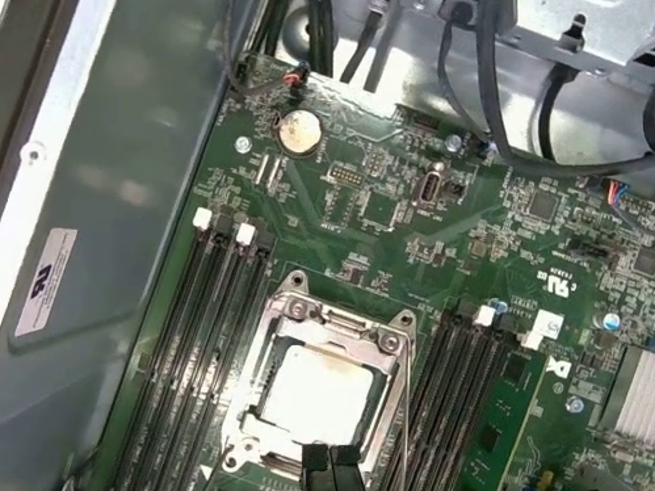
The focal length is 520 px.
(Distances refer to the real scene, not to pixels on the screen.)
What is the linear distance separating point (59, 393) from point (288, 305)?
0.104 meters

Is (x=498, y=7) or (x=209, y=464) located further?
(x=209, y=464)

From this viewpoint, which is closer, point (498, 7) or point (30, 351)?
point (30, 351)

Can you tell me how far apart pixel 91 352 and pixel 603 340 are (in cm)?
23.2

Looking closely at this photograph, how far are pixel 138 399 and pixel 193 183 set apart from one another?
10.6cm

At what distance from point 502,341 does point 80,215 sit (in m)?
0.193

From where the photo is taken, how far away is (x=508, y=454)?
0.730 ft

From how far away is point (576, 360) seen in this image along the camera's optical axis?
25.8 cm

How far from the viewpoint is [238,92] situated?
0.247 metres

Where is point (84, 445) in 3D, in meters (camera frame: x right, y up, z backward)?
(-0.115, -0.095, -0.235)

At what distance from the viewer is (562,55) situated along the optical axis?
183 millimetres

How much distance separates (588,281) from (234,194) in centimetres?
17.7

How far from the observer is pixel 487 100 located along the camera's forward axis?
0.209 meters

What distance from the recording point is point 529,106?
0.272 meters

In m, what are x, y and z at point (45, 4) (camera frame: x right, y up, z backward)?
(-0.054, 0.046, -0.098)

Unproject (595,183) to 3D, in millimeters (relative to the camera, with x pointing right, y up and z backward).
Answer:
(130, 30, -261)

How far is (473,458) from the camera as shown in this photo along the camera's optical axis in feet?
0.796

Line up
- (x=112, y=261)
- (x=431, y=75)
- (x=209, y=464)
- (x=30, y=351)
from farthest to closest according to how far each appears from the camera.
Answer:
1. (x=431, y=75)
2. (x=209, y=464)
3. (x=112, y=261)
4. (x=30, y=351)

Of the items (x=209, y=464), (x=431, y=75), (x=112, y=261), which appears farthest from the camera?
(x=431, y=75)

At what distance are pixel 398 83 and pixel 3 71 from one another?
204 mm

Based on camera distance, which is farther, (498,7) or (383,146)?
(383,146)

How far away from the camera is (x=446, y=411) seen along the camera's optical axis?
0.250 metres

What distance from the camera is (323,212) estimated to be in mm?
251
